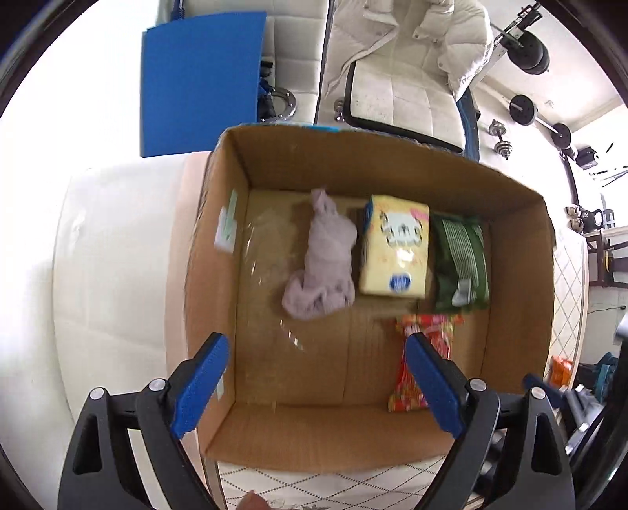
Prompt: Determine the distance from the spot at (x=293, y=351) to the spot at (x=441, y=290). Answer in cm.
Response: 17.3

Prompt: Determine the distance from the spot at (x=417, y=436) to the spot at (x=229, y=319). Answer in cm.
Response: 21.0

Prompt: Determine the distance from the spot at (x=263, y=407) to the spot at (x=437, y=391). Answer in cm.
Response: 20.3

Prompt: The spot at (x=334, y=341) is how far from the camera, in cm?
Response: 24.0

